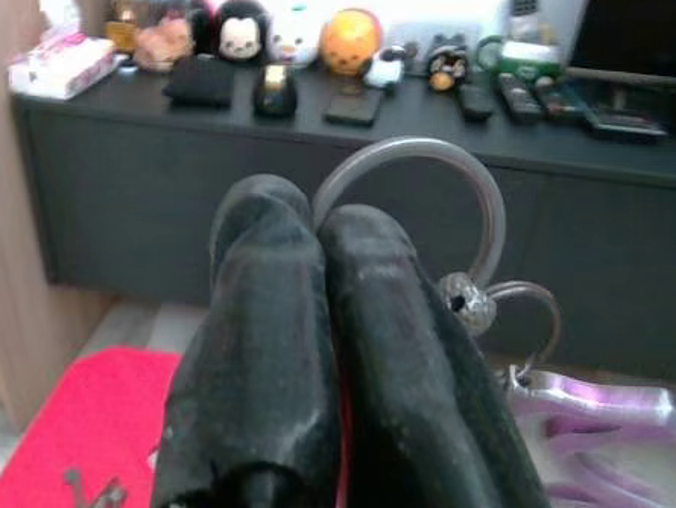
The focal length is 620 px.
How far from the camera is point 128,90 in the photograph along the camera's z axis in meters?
0.956

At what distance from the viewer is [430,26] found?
117.7 centimetres

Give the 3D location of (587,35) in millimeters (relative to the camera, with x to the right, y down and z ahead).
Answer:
(394, -347, 1021)

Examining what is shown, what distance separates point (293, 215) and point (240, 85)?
98.2 cm

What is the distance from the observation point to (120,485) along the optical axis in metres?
0.491

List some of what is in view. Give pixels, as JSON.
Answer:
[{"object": "silver key ring", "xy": [465, 206]}]

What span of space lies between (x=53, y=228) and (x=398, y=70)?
2.100ft

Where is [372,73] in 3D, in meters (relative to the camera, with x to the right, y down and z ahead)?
(0.056, -0.302, 1.045)

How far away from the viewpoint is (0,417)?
1.079m

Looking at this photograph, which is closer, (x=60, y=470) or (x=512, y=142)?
(x=60, y=470)

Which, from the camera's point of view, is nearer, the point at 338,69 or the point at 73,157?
the point at 73,157

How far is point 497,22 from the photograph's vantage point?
1.164m

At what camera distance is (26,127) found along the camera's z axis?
909 millimetres

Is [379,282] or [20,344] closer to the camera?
[379,282]

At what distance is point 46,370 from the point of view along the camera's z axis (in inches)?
43.27

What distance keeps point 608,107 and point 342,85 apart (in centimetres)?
42.5

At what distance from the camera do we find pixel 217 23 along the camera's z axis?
1.124 meters

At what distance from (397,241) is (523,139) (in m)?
0.888
